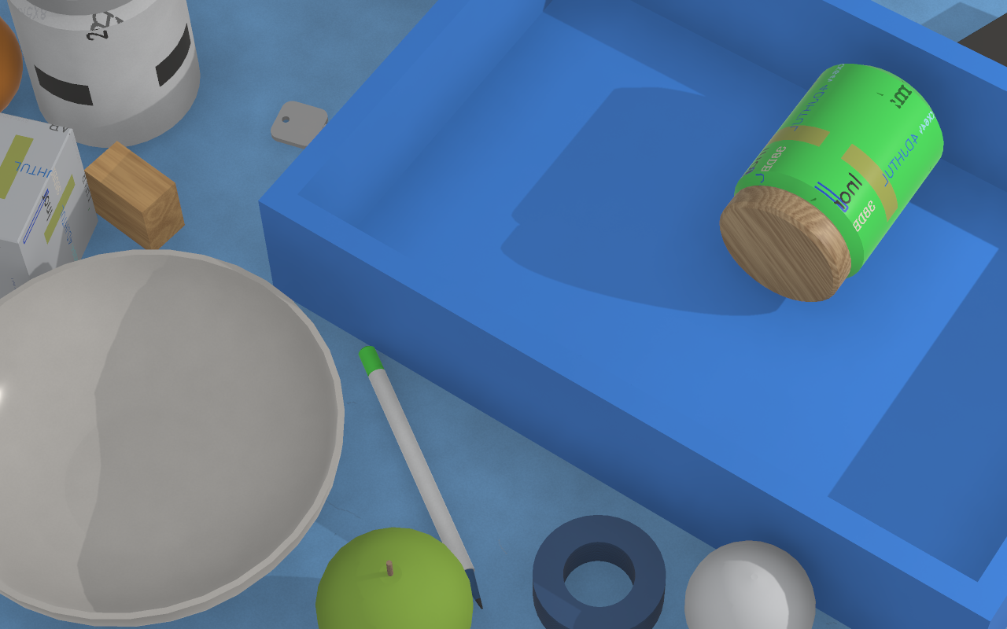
Please report the distance between the lens and the pen @ (x=417, y=463).
a. 77.5 centimetres
b. 110.8 centimetres
c. 158.2 centimetres

b. 110.8 centimetres

Depth estimate for the key @ (x=298, y=124), please.
a. 65.5 centimetres
b. 122.0 centimetres

b. 122.0 centimetres

Give me the range from the camera to the jar @ (x=831, y=182).
a. 188.7 centimetres
b. 320.8 centimetres
c. 111.0 centimetres

c. 111.0 centimetres

Checking: how far is the spot at (x=842, y=177) from my camera right now?
a. 196.7 centimetres
b. 347.6 centimetres
c. 111.3 centimetres
d. 614.5 centimetres

c. 111.3 centimetres

